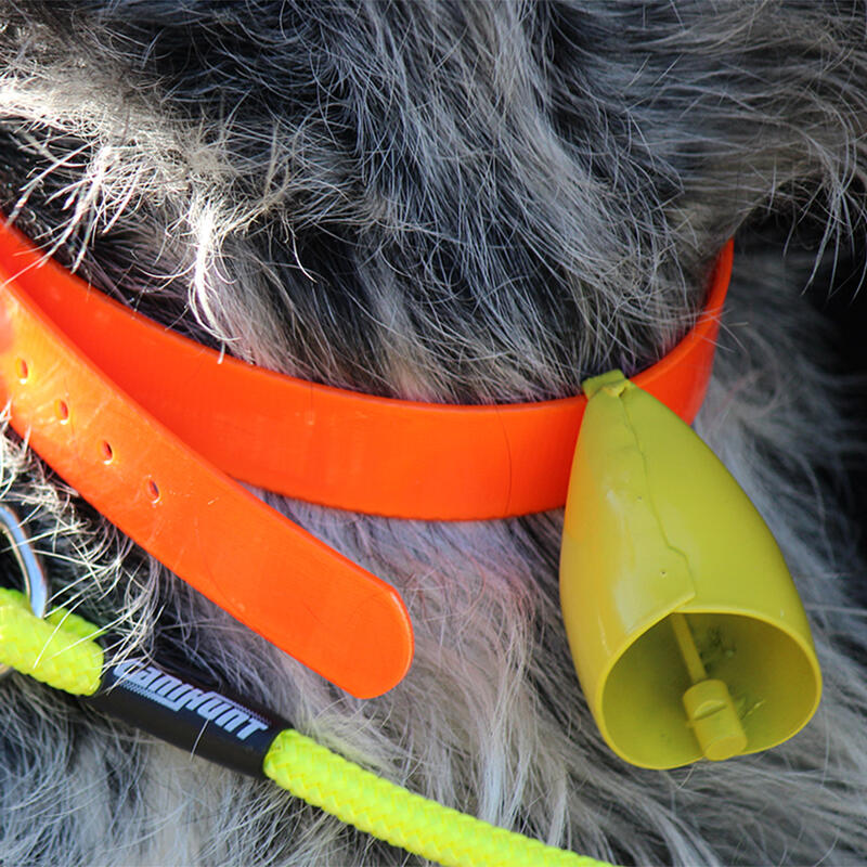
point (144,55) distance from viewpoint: 0.360 m
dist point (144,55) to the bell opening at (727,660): 0.183 m
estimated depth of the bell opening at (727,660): 0.388 m
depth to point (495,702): 0.425 m
